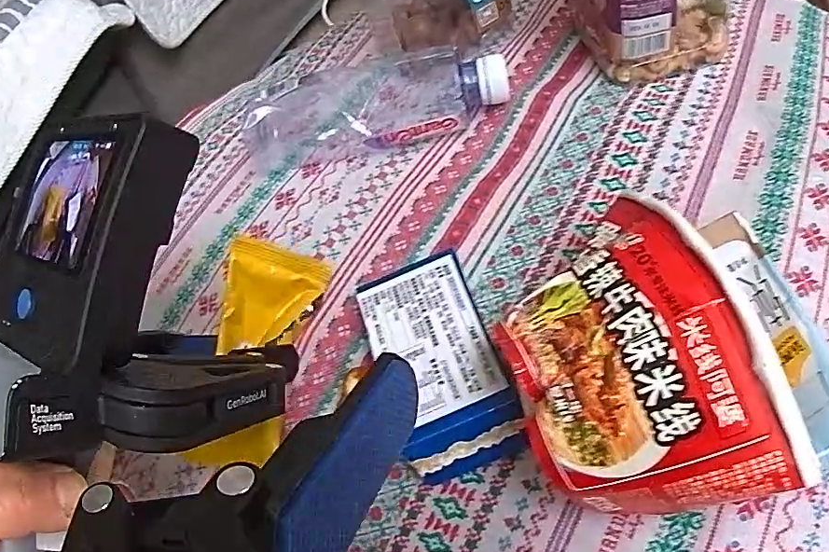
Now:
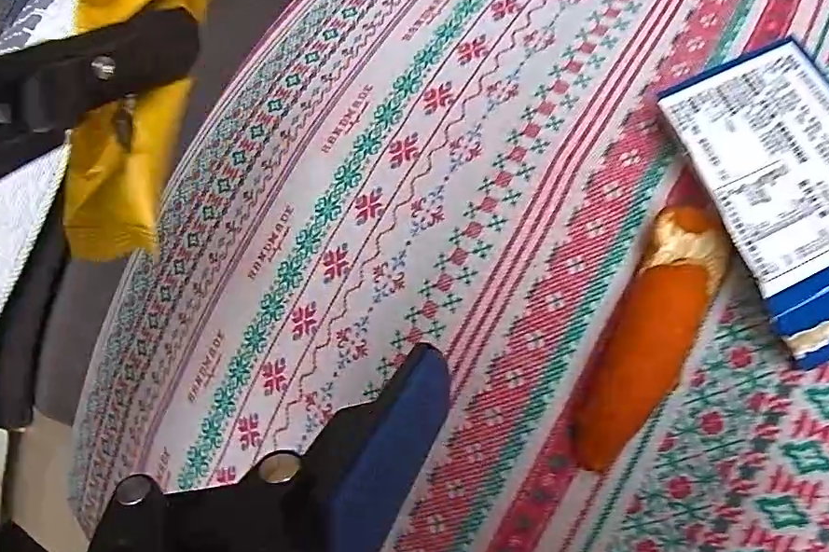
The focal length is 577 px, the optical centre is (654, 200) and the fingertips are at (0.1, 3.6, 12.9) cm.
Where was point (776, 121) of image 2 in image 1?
[425, 314]
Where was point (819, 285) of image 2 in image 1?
[431, 430]
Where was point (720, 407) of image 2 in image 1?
[381, 503]
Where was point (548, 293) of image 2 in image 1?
[286, 418]
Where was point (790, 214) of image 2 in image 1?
[420, 381]
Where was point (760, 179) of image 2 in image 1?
[407, 356]
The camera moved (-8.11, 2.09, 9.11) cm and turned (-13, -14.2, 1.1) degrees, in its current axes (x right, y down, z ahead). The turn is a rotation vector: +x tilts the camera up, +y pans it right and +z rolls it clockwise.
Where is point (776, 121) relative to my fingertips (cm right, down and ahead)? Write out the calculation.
In image 1: (425, 314)
Lens distortion: too large to triangulate
Estimated depth ≈ 18.6 cm
Right of the camera = (x - centre x) · depth / focal length = (776 - 654) · 18.6 / 577 = 3.9 cm
Down from the camera = (y - centre y) · depth / focal length = (121 - 200) · 18.6 / 577 = -2.5 cm
From the fingertips = (right, down, depth) - fingertips = (3.9, -2.5, 18.6) - (0.1, 3.6, 12.9) = (3.8, -6.1, 5.7) cm
Is that point where the fingertips would close? no
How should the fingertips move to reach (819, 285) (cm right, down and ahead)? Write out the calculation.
In image 1: (431, 430)
Lens distortion: too large to triangulate
Estimated depth ≈ 15.7 cm
Right of the camera ≈ 4.7 cm
Down from the camera ≈ 2.4 cm
From the fingertips = (right, down, depth) - fingertips = (4.7, 2.4, 15.7) - (0.1, 3.6, 12.9) = (4.6, -1.2, 2.8) cm
Is that point where the fingertips would close? no
